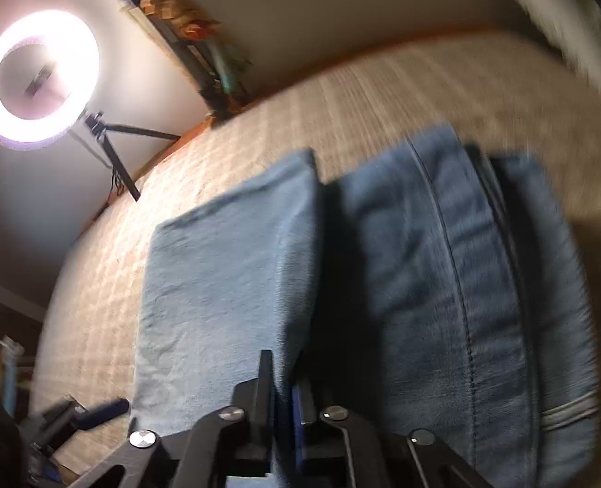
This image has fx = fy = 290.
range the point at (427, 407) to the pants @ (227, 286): 139 mm
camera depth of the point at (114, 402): 161 mm
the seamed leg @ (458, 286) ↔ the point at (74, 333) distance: 520 mm
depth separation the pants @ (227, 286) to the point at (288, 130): 136 mm
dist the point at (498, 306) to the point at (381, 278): 57 mm
